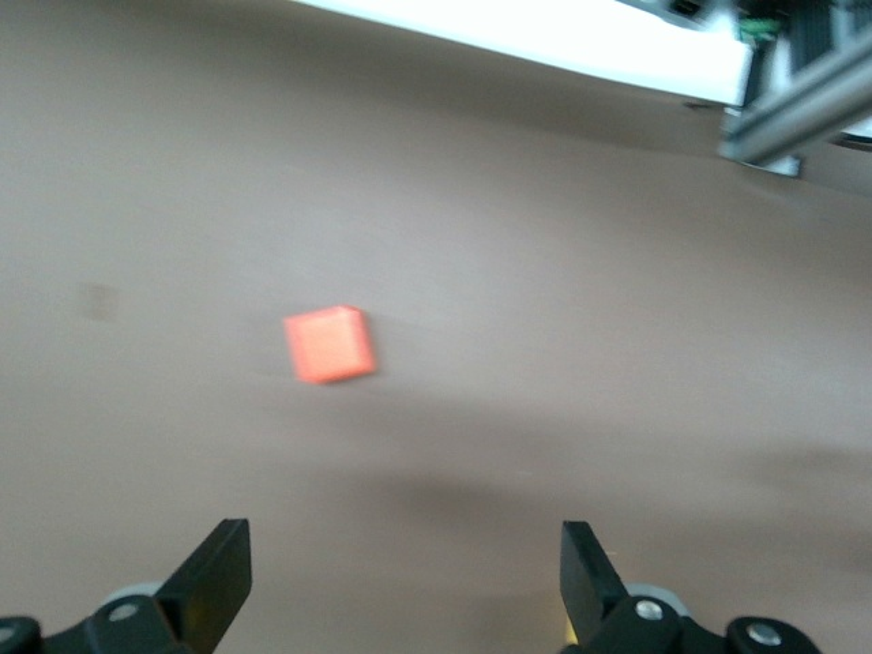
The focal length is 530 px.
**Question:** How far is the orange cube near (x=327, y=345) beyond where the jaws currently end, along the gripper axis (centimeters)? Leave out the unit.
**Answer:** 23.3

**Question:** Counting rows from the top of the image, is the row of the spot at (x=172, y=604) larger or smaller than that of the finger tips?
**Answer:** larger

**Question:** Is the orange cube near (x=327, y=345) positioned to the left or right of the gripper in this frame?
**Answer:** left

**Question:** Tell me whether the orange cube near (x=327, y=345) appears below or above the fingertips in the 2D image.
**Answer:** above

